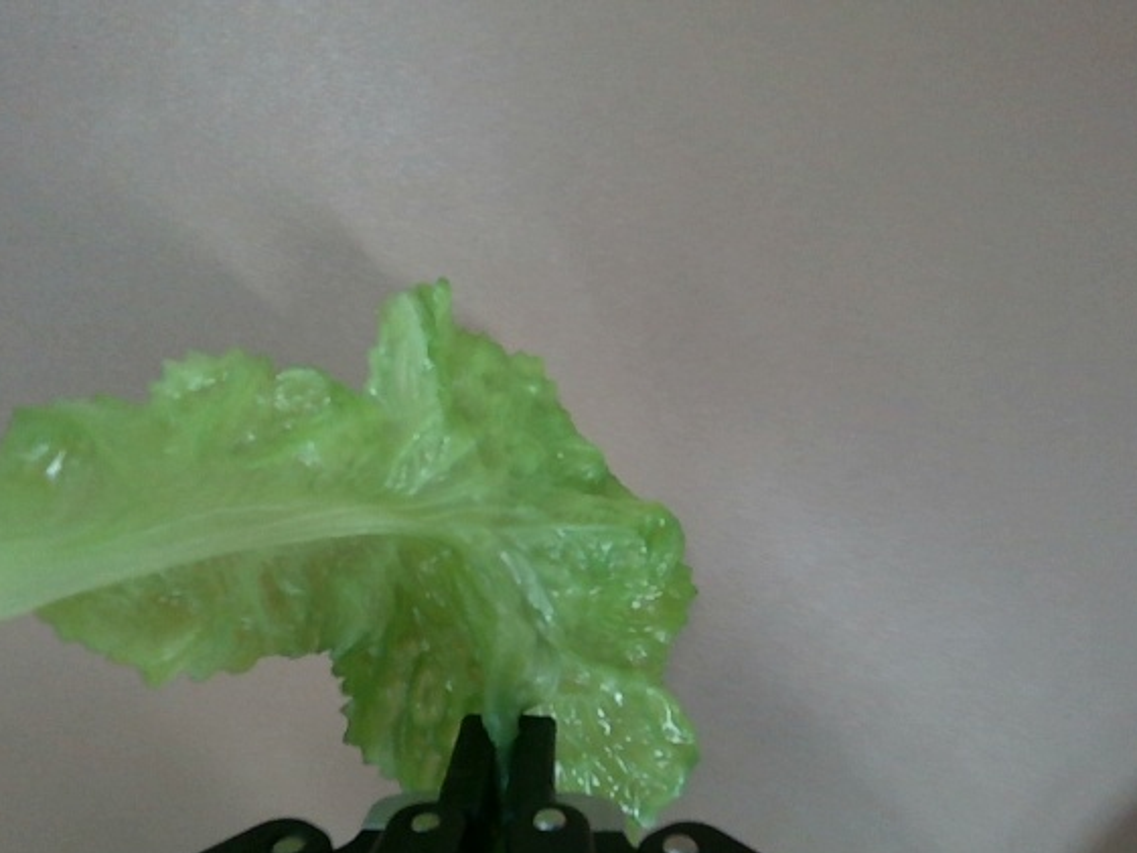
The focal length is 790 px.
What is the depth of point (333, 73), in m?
0.206
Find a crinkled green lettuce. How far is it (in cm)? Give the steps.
Pixel: (390, 570)
Edges: (17, 415), (685, 613)
Apparent size = √((685 − 17)² + (613 − 415)²) = 697 px
True size ≈ 13.6 cm
Depth = focal length × true size / apparent size = 790 × 13.6 / 697 = 15.4 cm
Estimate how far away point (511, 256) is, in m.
0.219
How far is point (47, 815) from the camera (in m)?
0.234
